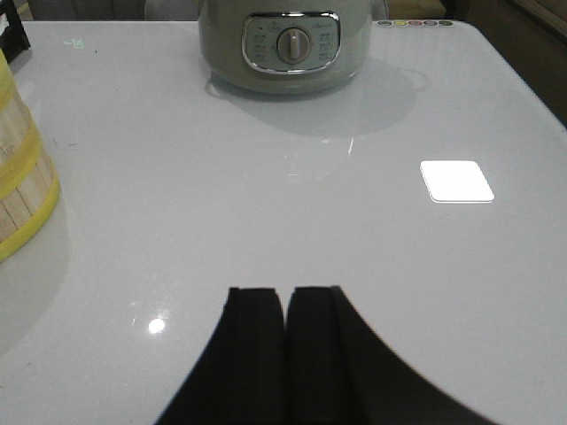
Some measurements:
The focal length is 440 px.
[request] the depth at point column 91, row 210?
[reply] ~17.4 in
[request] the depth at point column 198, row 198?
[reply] ~17.8 in
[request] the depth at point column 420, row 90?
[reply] ~24.8 in
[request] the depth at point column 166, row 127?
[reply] ~21.8 in
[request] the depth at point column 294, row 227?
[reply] ~16.5 in
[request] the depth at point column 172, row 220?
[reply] ~16.9 in
